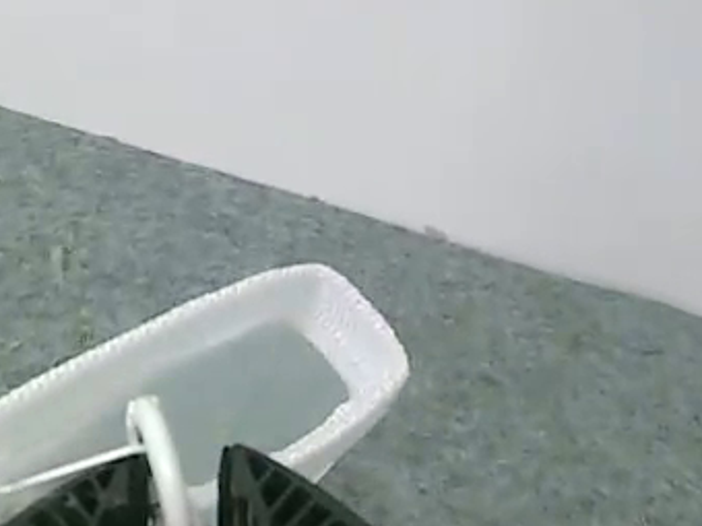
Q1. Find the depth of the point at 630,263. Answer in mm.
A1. 490mm

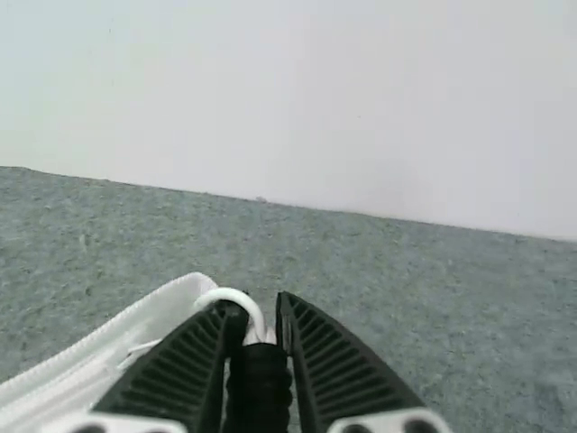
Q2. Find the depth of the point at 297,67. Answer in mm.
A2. 396mm

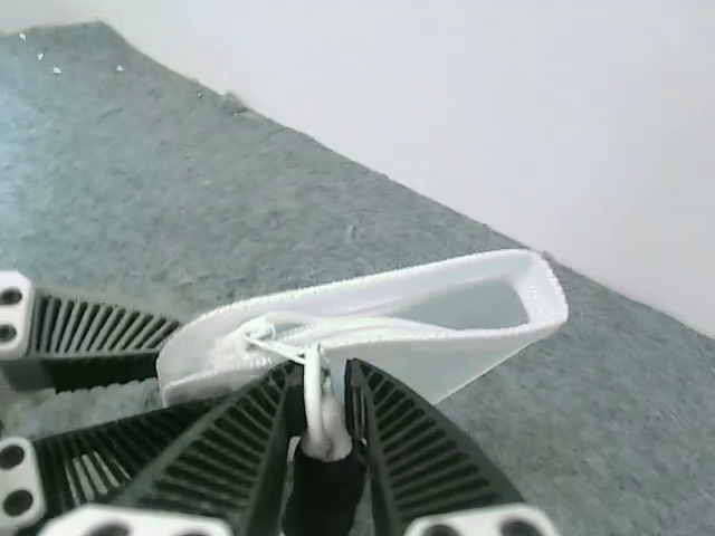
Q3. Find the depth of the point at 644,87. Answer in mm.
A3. 385mm

